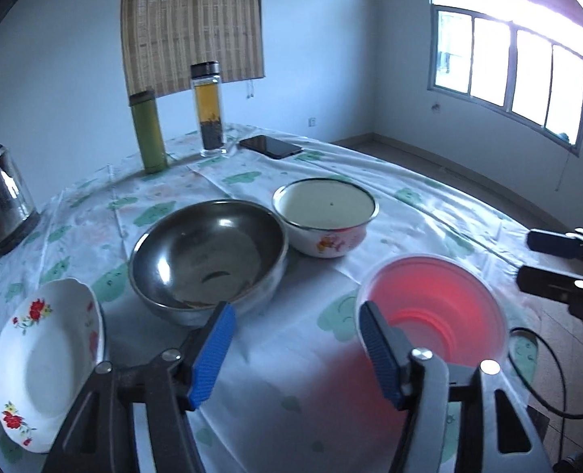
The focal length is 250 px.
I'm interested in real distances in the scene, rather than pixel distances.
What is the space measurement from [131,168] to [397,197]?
0.604m

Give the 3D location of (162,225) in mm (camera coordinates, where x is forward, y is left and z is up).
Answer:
(204, 117, 11)

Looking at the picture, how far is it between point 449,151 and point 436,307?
3.152 metres

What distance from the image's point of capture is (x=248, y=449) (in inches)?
4.32

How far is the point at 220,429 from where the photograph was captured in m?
0.120

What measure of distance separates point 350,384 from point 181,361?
126mm

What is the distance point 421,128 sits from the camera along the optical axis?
2624 mm

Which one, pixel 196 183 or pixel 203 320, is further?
pixel 196 183

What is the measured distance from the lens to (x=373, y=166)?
0.438 meters

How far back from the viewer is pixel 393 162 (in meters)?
2.630

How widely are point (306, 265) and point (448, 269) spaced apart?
0.433ft

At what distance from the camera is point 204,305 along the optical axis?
18.4cm

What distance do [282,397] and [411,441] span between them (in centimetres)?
12.4

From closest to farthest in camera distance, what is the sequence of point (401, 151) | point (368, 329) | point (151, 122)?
point (368, 329)
point (151, 122)
point (401, 151)

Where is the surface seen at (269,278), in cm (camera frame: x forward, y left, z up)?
(15.2, 1.4, -2.6)

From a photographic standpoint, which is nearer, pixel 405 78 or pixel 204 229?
pixel 204 229

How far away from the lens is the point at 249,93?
186.2 centimetres

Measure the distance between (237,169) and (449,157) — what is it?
305.7 centimetres

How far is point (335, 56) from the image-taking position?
2176 mm

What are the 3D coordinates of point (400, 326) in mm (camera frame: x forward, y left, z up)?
(177, -89, -73)

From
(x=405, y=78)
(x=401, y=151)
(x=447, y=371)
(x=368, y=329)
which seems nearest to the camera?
(x=447, y=371)

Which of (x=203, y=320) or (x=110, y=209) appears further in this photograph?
(x=110, y=209)

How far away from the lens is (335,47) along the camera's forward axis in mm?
2105
